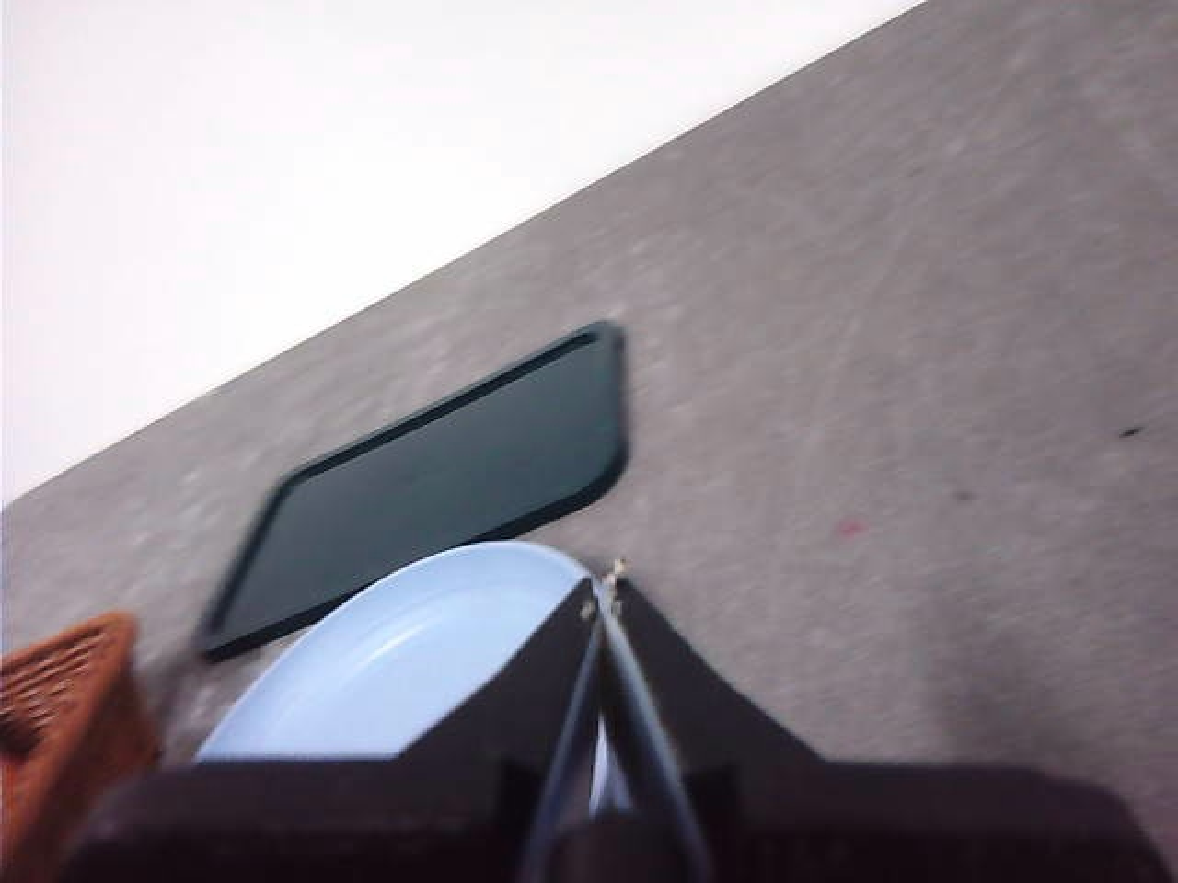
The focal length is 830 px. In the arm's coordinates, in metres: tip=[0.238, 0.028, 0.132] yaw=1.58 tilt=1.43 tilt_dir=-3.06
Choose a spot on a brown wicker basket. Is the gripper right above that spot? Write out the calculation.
Brown wicker basket: pixel (76, 727)
Spot straight below the gripper: below the picture
Gap right in the picture ≈ -0.275 m
Gap up in the picture ≈ 0.141 m
Picture right, in the arm's axes = (cos(yaw), sin(yaw)) = (cos(1.58), sin(1.58)) = (-0.009, 1.000)
Picture up, in the arm's axes = (-sin(yaw), cos(yaw)) = (-1.000, -0.009)
Move = gap right × picture right + gap up × picture up = -0.275 × (-0.009, 1.000) + 0.141 × (-1.000, -0.009) = (-0.139, -0.276) m
Goal = tip + move = (0.238, 0.028) + (-0.139, -0.276) = (0.099, -0.248) m
Distance to move = √((-0.139)² + (-0.276)²) = 0.309 m
Lined up (within 0.02 m)? 0.309 ≥ 0.02, so no
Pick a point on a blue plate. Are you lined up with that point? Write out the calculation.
Blue plate: pixel (391, 663)
Spot straight below the gripper: below the picture
Gap right in the picture ≈ -0.166 m
Gap up in the picture ≈ 0.174 m
Picture right, in the arm's axes = (cos(yaw), sin(yaw)) = (cos(1.58), sin(1.58)) = (-0.009, 1.000)
Picture up, in the arm's axes = (-sin(yaw), cos(yaw)) = (-1.000, -0.009)
Move = gap right × picture right + gap up × picture up = -0.166 × (-0.009, 1.000) + 0.174 × (-1.000, -0.009) = (-0.173, -0.168) m
Goal = tip + move = (0.238, 0.028) + (-0.173, -0.168) = (0.065, -0.140) m
Distance to move = √((-0.173)² + (-0.168)²) = 0.241 m
Lined up (within 0.02 m)? 0.241 ≥ 0.02, so no
